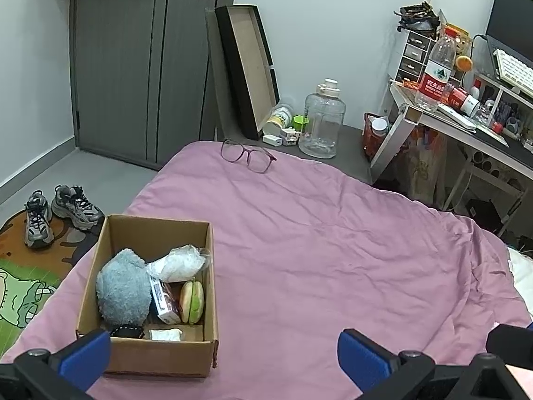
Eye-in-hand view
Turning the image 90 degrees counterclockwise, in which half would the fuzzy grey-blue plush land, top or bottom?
Bottom.
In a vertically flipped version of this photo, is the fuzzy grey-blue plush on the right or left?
Left.
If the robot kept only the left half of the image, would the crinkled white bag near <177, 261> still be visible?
Yes.
